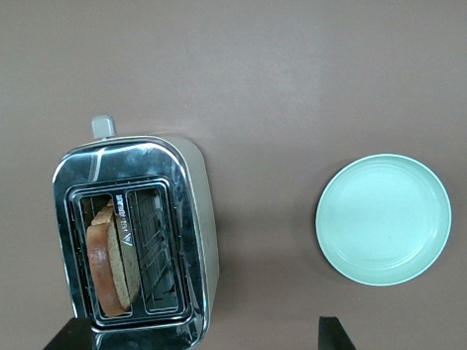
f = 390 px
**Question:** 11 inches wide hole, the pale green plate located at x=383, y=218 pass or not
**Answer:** Yes

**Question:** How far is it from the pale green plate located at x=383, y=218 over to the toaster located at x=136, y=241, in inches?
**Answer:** 15 inches

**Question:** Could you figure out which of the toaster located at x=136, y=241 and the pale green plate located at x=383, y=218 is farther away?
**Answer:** The pale green plate

